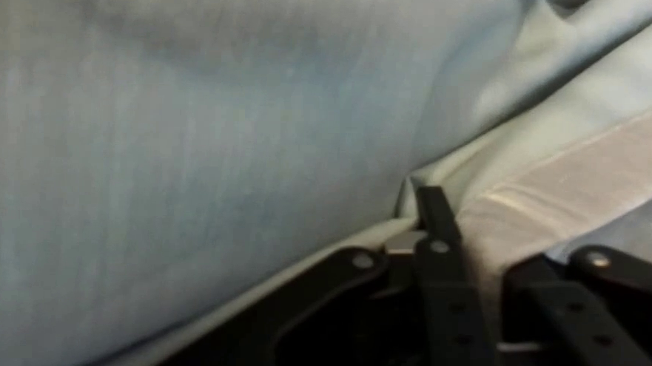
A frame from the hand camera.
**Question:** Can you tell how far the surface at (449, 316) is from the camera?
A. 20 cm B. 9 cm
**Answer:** B.

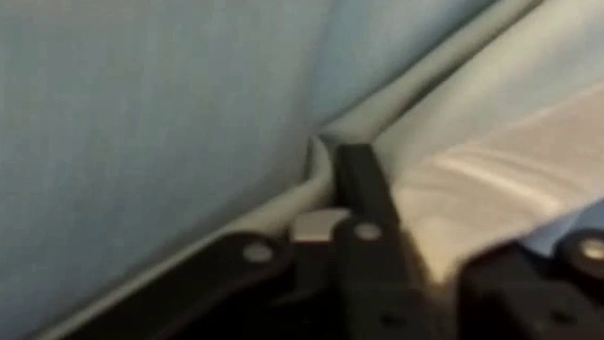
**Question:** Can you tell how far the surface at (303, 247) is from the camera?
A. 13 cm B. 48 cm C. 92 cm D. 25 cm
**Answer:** A.

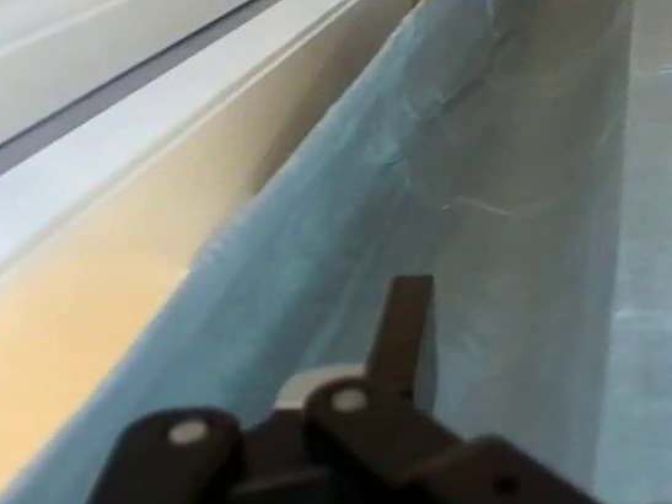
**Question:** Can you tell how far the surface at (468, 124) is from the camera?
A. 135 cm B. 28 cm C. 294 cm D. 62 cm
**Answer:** D.

